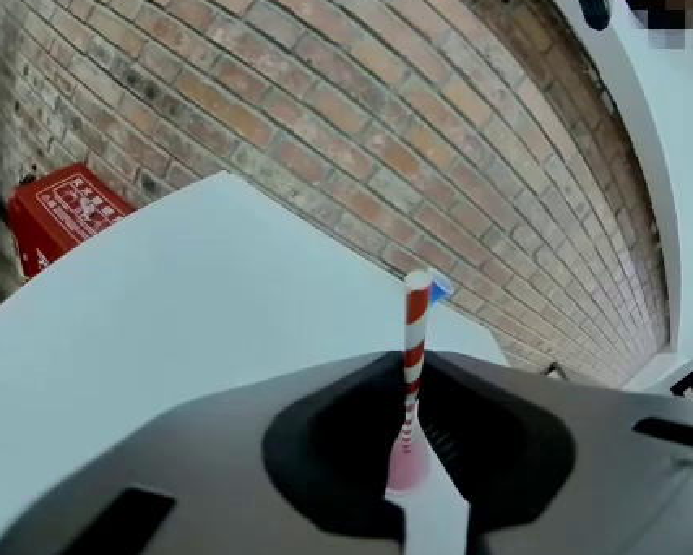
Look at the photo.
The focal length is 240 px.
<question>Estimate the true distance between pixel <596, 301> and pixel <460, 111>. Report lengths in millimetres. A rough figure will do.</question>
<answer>about 965 mm</answer>
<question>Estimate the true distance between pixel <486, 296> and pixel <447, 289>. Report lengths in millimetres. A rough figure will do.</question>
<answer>about 242 mm</answer>
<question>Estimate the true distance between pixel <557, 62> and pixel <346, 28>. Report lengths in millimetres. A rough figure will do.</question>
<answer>about 466 mm</answer>
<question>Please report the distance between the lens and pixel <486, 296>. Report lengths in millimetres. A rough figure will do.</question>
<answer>about 643 mm</answer>
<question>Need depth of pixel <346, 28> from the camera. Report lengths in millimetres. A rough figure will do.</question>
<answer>about 305 mm</answer>
